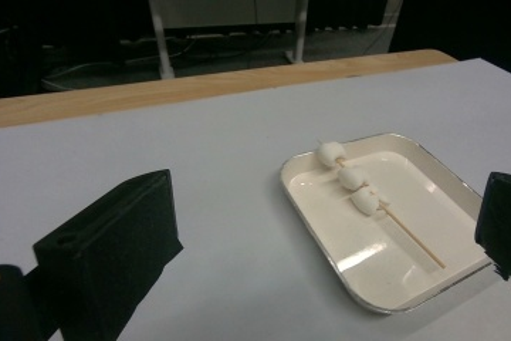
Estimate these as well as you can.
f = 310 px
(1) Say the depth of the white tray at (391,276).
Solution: 21.6 centimeters
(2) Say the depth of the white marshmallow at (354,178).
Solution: 25.5 centimeters
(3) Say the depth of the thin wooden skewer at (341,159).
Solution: 28.2 centimeters
